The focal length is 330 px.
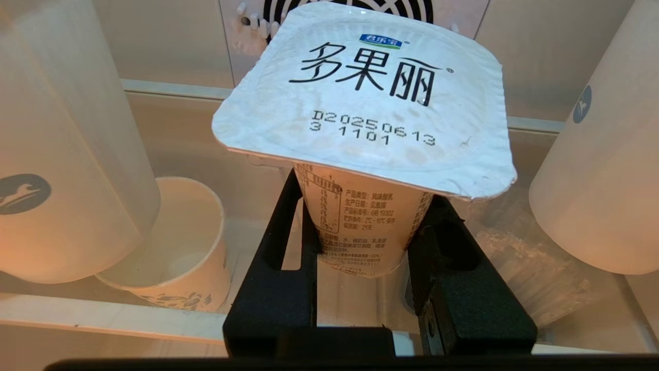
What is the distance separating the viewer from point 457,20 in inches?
6.33

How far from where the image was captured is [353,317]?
0.258 meters

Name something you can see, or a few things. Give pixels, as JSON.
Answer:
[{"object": "cup", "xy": [363, 155]}]

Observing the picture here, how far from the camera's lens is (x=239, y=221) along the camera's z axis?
29.6 centimetres

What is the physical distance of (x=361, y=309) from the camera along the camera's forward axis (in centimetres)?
26.0

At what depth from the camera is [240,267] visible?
280 mm

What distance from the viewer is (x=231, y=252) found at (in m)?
0.283
